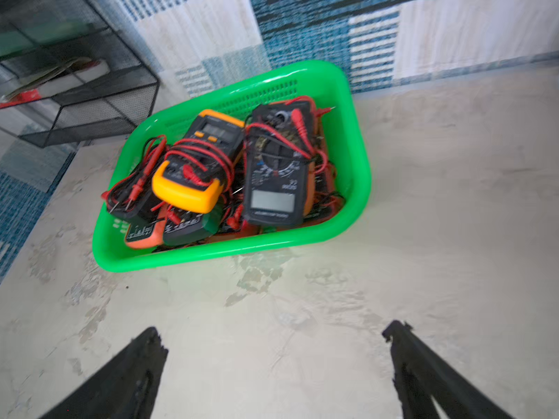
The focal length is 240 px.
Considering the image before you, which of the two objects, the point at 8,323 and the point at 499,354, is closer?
the point at 499,354

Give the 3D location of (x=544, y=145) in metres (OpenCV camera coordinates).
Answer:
(0.333, -0.075, 0.301)

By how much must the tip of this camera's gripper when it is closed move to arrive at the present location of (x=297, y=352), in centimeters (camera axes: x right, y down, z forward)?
(2.3, 11.0, 18.8)

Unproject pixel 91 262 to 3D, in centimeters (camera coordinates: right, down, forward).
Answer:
(-36.8, 9.7, 45.3)

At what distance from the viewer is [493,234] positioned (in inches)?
10.88

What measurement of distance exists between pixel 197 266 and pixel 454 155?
40.7 cm

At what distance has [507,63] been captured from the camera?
0.370 metres

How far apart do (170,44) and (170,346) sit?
0.479 meters

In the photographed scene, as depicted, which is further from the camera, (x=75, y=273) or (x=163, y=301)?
(x=75, y=273)

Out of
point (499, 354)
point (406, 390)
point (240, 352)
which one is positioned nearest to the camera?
point (406, 390)

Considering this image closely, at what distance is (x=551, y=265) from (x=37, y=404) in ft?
2.300

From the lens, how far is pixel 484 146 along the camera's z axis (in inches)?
12.68

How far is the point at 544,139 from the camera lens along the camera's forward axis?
304 mm

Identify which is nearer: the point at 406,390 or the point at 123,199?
the point at 406,390

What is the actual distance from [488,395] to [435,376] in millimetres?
240

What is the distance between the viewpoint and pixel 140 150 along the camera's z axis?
41.5cm

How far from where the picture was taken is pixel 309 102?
253 millimetres

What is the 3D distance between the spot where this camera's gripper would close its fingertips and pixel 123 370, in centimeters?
5.3

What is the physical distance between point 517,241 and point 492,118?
17.1 centimetres

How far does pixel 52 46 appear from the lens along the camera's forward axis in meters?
0.428

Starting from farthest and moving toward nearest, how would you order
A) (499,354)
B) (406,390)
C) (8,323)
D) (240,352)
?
(8,323)
(240,352)
(499,354)
(406,390)

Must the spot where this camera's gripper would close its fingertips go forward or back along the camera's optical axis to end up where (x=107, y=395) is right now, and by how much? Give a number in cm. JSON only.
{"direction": "back", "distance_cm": 3.0}

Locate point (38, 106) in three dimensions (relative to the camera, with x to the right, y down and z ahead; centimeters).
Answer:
(-60.6, -24.3, 57.7)

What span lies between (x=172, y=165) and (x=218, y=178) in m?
0.051

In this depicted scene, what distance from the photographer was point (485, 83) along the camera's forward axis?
363mm

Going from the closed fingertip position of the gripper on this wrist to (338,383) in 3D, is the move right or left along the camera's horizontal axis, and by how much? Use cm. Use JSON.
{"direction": "right", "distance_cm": 6.6}

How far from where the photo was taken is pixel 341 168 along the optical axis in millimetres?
318
